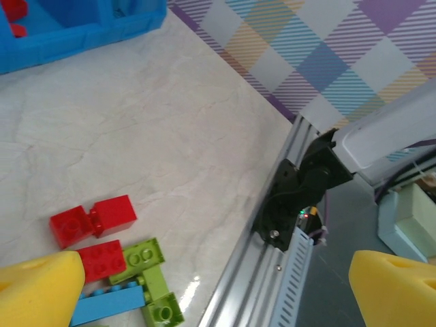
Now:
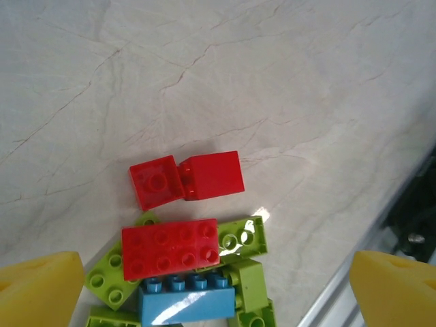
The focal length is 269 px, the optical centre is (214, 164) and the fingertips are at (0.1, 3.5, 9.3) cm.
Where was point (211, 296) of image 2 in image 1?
[124, 293]
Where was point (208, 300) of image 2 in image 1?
[122, 297]
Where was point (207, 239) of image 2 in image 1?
[114, 253]
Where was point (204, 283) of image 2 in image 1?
[118, 287]
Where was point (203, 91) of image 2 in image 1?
[99, 163]
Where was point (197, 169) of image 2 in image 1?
[101, 210]
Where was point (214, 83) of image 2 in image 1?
[107, 157]
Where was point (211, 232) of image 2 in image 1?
[117, 248]
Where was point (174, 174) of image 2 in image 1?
[84, 217]
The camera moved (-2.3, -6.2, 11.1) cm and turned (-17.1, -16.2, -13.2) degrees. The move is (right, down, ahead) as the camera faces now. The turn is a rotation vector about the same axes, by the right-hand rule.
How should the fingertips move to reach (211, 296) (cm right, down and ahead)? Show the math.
Same point in image 1: (124, 293)
Lens distortion: small
Corrected for the turn = (124, 293) rotated by (17.1, 16.2, 13.2) degrees = (192, 188)
Parallax in y = 188 - 296 = -108 px
Pixels from centre = 188 - 164 = 24 px
Depth = (focal length * move down - pixels from centre * move ahead) / parallax = (269 * (-6.2) - 24 * 11.1) / (-108) = (-1667.8 - 266.4) / (-108) = -1934.2 / (-108) = 17.9 cm
Right of the camera = (x - centre x) * depth / focal length = (211 - 214) * 17.9 / 269 = -0.2 cm
Down from the camera = (y - centre y) * depth / focal length = (296 - 164) * 17.9 / 269 = 8.8 cm
From the fingertips = (right, down, depth) - fingertips = (-0.2, 8.8, 17.9) - (0.1, 3.5, 9.3) = (-0.3, 5.3, 8.6) cm
Between the fingers? no
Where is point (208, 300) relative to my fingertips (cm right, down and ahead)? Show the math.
Same point in image 1: (122, 297)
Lens distortion: small
Corrected for the turn = (122, 297) rotated by (17.1, 16.2, 13.2) degrees = (190, 191)
Parallax in y = 191 - 300 = -109 px
Pixels from centre = 191 - 164 = 27 px
Depth = (focal length * move down - pixels from centre * move ahead) / parallax = (269 * (-6.2) - 27 * 11.1) / (-109) = (-1667.8 - 299.7) / (-109) = -1967.5 / (-109) = 18.1 cm
Right of the camera = (x - centre x) * depth / focal length = (208 - 214) * 18.1 / 269 = -0.4 cm
Down from the camera = (y - centre y) * depth / focal length = (300 - 164) * 18.1 / 269 = 9.2 cm
From the fingertips = (right, down, depth) - fingertips = (-0.4, 9.2, 18.1) - (0.1, 3.5, 9.3) = (-0.5, 5.7, 8.8) cm
Between the fingers? no
